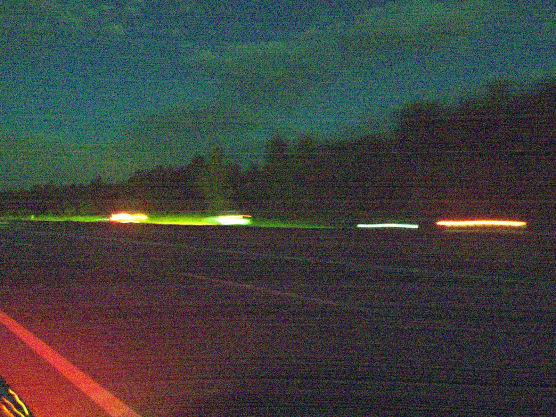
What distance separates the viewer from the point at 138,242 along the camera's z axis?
17.7m

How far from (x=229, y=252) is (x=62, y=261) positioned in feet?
17.7

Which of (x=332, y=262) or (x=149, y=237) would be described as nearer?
(x=332, y=262)

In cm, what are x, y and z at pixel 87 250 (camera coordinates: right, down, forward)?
(-781, 167, 1398)

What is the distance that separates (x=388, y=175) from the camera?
33.6m

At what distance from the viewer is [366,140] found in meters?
35.7

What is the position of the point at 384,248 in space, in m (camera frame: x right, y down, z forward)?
(3.06, 1.12, 10.06)

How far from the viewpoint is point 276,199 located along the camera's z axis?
139 ft

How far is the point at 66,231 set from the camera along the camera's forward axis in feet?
84.1

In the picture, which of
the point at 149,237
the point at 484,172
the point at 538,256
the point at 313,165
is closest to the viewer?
the point at 538,256

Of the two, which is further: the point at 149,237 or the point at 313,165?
the point at 313,165

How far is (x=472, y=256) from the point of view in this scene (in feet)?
28.2

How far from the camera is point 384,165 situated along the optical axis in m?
32.7

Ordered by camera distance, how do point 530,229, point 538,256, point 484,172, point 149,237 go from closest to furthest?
point 538,256
point 530,229
point 149,237
point 484,172

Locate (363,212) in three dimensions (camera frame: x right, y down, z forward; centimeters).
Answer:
(871, 36, 3549)

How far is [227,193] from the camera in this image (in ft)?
165

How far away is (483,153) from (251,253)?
2384cm

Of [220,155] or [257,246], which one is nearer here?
[257,246]

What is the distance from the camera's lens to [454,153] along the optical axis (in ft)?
87.7

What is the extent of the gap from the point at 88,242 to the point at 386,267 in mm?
15469

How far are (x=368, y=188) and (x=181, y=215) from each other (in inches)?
1366

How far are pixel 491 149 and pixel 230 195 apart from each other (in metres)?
34.0

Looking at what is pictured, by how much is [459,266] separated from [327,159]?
95.1 ft
